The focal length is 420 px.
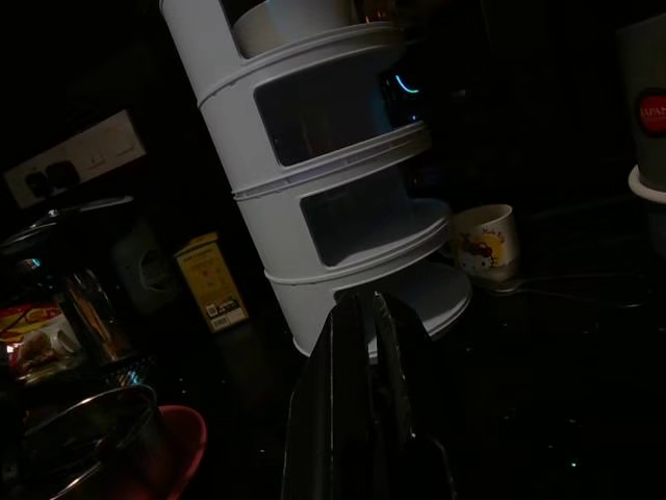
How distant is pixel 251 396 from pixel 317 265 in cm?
17.7

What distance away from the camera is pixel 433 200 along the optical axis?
0.54m

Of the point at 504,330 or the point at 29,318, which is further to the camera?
the point at 29,318

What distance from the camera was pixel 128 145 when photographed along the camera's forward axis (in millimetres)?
739

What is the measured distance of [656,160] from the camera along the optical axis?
0.41 m

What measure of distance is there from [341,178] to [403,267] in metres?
0.11

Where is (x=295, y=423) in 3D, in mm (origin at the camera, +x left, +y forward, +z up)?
(6, 70, -30)

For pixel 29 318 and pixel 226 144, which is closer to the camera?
pixel 226 144

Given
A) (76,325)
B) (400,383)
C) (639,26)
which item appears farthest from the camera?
(76,325)

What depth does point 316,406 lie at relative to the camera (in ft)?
0.22

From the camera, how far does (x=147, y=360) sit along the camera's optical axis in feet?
1.96

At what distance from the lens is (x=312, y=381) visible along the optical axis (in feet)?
0.24

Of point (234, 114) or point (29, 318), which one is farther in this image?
point (29, 318)

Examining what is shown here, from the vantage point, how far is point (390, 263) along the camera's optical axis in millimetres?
425

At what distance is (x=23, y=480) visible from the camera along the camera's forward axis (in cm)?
32.8

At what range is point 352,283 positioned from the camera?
0.42m

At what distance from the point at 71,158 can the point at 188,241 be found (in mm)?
289

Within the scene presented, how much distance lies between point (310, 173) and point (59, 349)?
1.982 ft

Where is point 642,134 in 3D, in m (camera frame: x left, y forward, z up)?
(-0.315, 0.419, 0.107)

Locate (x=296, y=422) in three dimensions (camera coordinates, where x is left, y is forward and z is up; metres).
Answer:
(0.006, 0.069, -0.030)

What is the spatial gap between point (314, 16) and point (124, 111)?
44.6 centimetres

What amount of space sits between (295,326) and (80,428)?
9.38 inches

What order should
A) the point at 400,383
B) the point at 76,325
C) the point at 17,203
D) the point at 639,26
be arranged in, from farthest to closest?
1. the point at 17,203
2. the point at 76,325
3. the point at 639,26
4. the point at 400,383
